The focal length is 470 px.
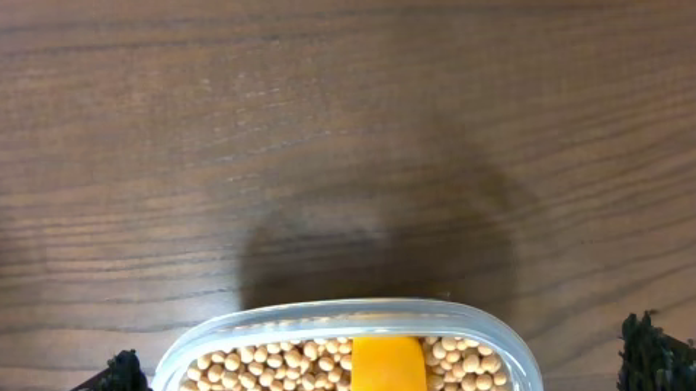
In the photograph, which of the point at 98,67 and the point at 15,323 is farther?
the point at 15,323

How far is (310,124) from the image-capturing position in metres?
0.243

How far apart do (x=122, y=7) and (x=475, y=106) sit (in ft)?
0.602

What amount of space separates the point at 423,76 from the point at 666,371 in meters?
0.186

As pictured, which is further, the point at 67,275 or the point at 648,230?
the point at 67,275

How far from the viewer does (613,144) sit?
9.27 inches

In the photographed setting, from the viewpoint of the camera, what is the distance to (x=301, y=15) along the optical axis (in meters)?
0.237

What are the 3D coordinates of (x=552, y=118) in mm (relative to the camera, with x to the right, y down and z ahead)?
(104, -39, 236)

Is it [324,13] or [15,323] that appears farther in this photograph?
[15,323]

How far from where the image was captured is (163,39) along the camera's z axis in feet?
0.796

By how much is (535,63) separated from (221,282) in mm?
199

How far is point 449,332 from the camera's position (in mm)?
179

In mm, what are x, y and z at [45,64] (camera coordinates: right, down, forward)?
(-154, -66, 248)

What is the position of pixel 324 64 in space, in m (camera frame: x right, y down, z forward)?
(-0.011, -0.065, 0.239)

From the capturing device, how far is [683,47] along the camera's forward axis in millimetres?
228

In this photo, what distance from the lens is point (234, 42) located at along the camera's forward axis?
241mm

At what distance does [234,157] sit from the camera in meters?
0.248

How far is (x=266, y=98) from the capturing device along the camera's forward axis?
24.3 centimetres

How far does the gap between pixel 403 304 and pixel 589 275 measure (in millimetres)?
122

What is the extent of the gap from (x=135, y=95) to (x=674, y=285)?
301 millimetres

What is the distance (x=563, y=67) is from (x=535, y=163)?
49mm
